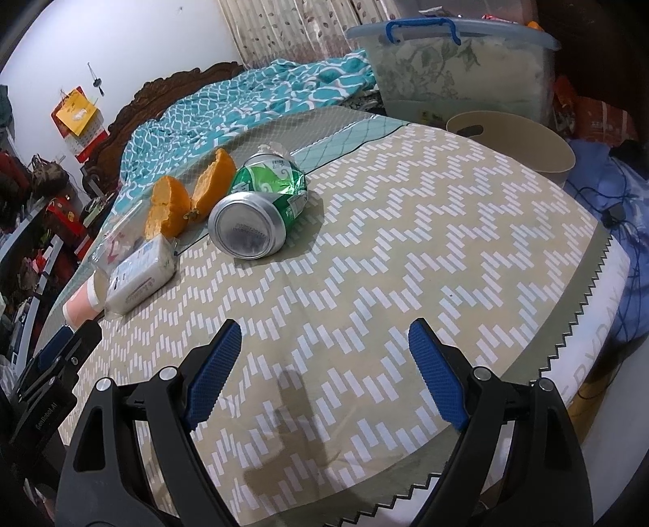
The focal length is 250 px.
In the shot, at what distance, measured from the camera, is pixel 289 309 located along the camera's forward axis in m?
0.170

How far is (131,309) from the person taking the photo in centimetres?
22.6

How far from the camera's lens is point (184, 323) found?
0.191 meters

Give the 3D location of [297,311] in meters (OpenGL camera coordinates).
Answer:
(-0.018, -0.034, -0.167)

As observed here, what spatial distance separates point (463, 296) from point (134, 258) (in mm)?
329

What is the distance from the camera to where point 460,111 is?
39.1 cm

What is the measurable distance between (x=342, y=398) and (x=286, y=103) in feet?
2.512

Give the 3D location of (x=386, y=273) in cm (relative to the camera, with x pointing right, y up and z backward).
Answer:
(4.2, -0.9, -16.6)

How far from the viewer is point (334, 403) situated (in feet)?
0.396

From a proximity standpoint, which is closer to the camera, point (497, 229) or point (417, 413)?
point (417, 413)

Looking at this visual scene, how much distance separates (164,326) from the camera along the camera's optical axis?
0.196m

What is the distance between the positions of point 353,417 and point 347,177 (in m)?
0.227

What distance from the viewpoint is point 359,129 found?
13.72 inches

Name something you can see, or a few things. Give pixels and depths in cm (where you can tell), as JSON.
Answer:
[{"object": "pink paper cup", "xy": [81, 305]}, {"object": "white tissue pack", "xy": [140, 271], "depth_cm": 21.3}, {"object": "crushed green can", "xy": [260, 211], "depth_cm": 17.9}, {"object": "beige bin", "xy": [514, 142], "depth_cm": 32.3}]

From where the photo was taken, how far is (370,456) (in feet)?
0.314

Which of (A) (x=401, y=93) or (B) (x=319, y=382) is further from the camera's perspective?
(A) (x=401, y=93)

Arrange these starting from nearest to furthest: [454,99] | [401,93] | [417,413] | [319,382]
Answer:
1. [417,413]
2. [319,382]
3. [454,99]
4. [401,93]

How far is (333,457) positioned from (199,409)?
0.259 feet
